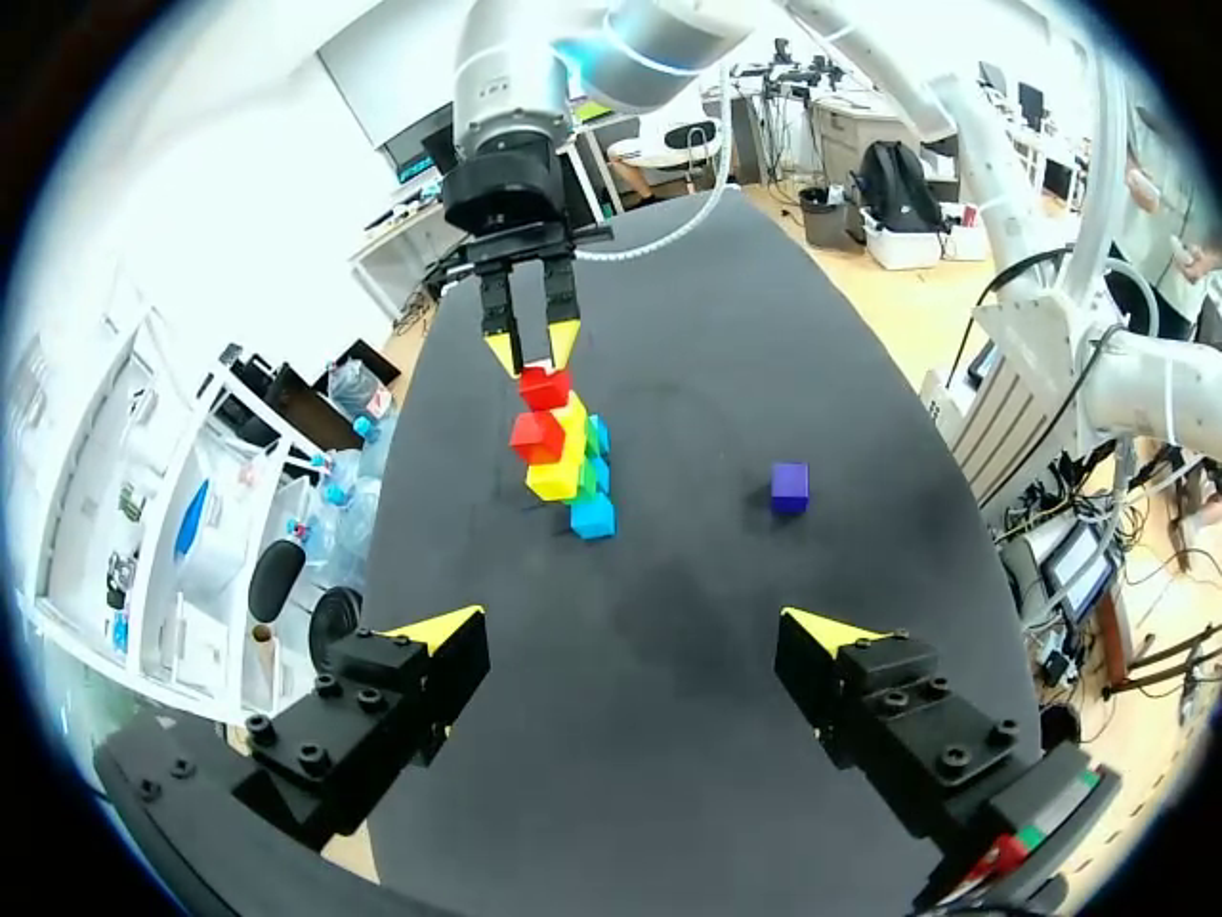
If a vertical crop line were drawn between the purple cube seen at (791, 478) and the red cube seen at (537, 438), which side, right or left, should you keep to retain the red cube seen at (537, 438)?
(A) left
(B) right

A

Which of the two gets the larger horizontal pixel coordinate, the red cube seen at (537, 438) or the purple cube seen at (791, 478)?
(A) the purple cube
(B) the red cube

A

